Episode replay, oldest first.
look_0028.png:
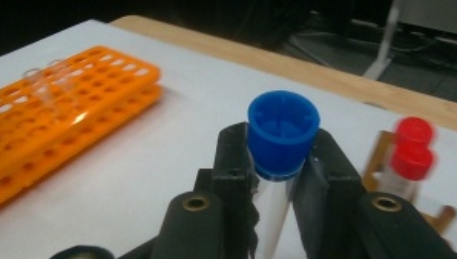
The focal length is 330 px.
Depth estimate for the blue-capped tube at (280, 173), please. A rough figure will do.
About 86 millimeters from the camera.
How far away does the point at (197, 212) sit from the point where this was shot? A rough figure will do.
Roughly 67 millimeters.
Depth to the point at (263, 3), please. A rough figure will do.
The depth is 1597 millimeters.
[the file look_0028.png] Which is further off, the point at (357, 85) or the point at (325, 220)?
The farther one is the point at (357, 85).
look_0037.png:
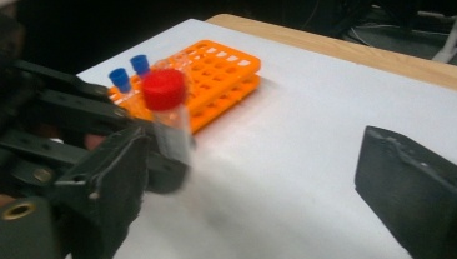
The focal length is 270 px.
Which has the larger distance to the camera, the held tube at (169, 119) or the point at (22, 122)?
The point at (22, 122) is deeper.
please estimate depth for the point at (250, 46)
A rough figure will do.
I'd say 493 millimeters.
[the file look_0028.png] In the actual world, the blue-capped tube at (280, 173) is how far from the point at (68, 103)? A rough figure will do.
Roughly 335 millimeters in a straight line.
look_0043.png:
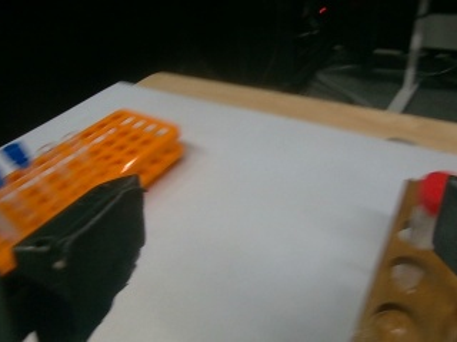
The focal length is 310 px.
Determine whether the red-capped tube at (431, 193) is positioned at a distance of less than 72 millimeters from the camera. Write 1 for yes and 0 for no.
0
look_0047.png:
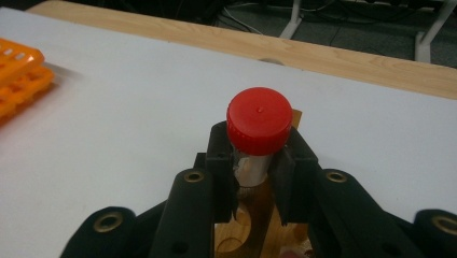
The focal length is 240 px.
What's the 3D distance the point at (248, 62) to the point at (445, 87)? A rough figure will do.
They're about 243 millimeters apart.
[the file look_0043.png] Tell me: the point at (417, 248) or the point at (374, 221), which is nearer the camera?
The point at (417, 248), I think.
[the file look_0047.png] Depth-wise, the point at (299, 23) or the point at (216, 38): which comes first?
The point at (216, 38) is closer to the camera.
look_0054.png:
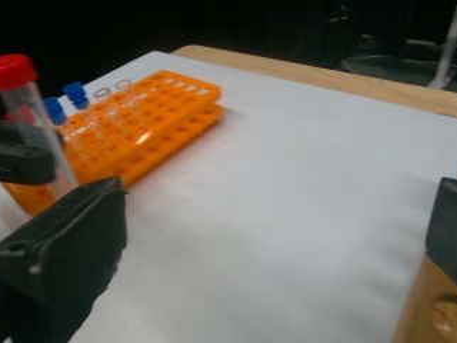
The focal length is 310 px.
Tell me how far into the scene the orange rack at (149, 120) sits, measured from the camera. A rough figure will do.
Estimated at 350 millimeters.
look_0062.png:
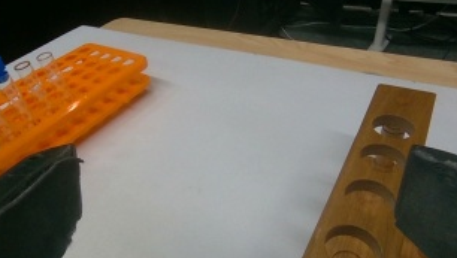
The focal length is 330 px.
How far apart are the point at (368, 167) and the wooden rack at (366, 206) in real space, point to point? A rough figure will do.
Roughly 26 millimeters in a straight line.
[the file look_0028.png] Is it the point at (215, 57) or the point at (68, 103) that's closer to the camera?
The point at (68, 103) is the nearer one.
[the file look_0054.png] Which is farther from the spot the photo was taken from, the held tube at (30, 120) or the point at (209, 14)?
The point at (209, 14) is deeper.
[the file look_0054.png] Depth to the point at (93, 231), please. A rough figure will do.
The camera is 72 millimeters from the point at (93, 231).
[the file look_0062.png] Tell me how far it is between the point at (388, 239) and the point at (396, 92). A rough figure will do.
Just about 116 millimeters.
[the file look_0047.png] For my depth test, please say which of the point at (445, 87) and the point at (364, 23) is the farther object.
the point at (364, 23)
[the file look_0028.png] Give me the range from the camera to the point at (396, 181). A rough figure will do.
It's about 172 millimeters away.
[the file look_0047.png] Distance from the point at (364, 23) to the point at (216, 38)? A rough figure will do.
About 1582 millimeters.
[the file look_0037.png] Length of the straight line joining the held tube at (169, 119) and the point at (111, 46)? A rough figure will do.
approx 1024 millimeters
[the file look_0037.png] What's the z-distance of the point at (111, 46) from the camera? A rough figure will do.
Looks like 1009 millimeters.
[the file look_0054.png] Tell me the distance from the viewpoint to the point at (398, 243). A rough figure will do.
It's 239 millimeters away.
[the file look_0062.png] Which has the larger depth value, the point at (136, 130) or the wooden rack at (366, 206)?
I'd go with the point at (136, 130).
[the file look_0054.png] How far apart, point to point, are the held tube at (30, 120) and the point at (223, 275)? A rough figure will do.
approx 167 millimeters
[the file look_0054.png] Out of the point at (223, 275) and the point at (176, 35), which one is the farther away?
That's the point at (176, 35).
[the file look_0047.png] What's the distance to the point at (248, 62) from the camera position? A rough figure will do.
Approximately 308 millimeters.
